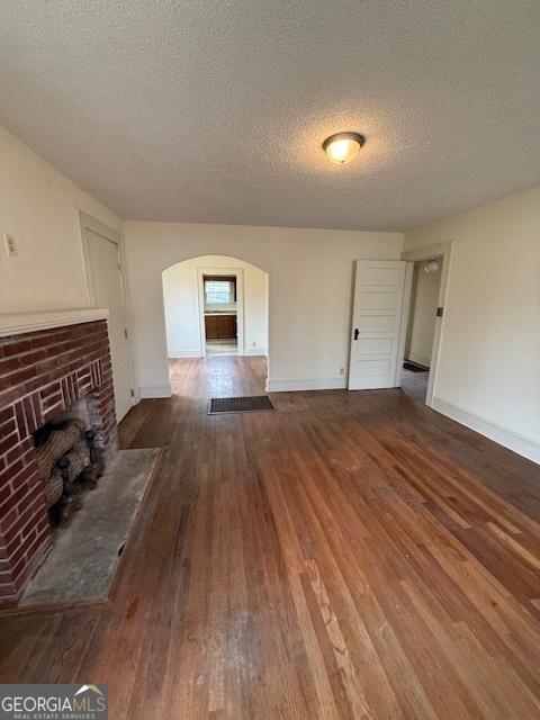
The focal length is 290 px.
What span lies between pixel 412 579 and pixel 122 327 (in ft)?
12.2

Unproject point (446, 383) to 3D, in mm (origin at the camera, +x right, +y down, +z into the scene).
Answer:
(2228, 292, 3617)

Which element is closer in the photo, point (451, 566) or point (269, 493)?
point (451, 566)

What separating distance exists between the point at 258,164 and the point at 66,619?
2910 millimetres

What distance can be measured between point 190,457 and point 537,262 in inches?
143

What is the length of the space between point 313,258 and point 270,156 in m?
2.31

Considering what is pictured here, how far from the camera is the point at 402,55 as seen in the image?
3.88 ft

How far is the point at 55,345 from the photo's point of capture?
1.81m

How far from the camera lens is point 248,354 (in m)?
7.02

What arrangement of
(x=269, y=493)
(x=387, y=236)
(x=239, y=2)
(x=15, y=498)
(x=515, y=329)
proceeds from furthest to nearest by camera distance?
(x=387, y=236) → (x=515, y=329) → (x=269, y=493) → (x=15, y=498) → (x=239, y=2)

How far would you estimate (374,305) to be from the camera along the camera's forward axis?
437 centimetres

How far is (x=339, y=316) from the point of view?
450 cm

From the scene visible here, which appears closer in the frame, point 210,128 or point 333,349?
point 210,128

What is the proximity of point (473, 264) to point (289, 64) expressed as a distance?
9.66 feet

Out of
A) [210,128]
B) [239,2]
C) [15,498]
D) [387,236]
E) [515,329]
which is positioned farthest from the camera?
[387,236]

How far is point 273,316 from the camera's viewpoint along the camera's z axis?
429 cm

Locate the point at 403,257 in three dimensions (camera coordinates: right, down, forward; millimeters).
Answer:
(2038, -1574, 4371)

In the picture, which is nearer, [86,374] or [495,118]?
[495,118]

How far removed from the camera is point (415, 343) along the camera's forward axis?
6.25 metres

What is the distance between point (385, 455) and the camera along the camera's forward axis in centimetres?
271

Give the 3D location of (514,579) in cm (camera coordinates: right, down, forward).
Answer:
(130, 117, 152)

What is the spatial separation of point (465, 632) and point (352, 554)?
1.83ft

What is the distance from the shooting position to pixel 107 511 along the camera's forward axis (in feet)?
6.48
